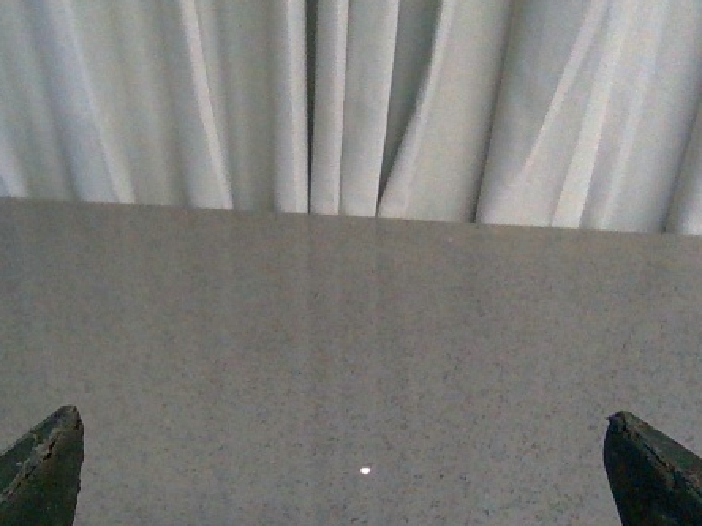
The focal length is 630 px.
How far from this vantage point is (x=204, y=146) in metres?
0.660

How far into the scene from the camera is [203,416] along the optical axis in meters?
0.414

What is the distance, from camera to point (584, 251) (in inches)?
24.47

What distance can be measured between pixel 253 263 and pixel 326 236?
86 millimetres

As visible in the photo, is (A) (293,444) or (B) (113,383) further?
(B) (113,383)

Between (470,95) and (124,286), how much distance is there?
0.369 meters

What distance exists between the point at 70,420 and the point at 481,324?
45.1 cm

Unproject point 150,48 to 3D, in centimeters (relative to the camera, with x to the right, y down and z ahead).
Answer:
(-20.3, -21.8, 62.8)

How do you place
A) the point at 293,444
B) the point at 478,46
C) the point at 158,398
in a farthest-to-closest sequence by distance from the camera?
1. the point at 478,46
2. the point at 158,398
3. the point at 293,444

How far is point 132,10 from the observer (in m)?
0.613

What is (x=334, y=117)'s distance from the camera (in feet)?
2.020

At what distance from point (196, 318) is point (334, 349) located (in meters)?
0.120

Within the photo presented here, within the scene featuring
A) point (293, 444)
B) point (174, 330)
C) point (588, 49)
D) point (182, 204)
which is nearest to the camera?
point (293, 444)

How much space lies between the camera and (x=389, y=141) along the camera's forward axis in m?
0.631

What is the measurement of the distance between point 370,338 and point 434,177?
9.06 inches

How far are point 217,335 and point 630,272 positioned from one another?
0.373 metres

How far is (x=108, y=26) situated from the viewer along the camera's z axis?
0.625m

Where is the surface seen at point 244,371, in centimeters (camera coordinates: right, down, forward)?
(-7.9, 8.0, 45.6)

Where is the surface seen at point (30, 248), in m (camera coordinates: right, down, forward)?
(-0.325, -0.015, 0.612)

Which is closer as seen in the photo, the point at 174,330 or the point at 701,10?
the point at 174,330

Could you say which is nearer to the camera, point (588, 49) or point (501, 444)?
point (501, 444)

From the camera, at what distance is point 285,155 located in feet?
2.153

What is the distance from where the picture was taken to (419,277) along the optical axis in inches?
22.71
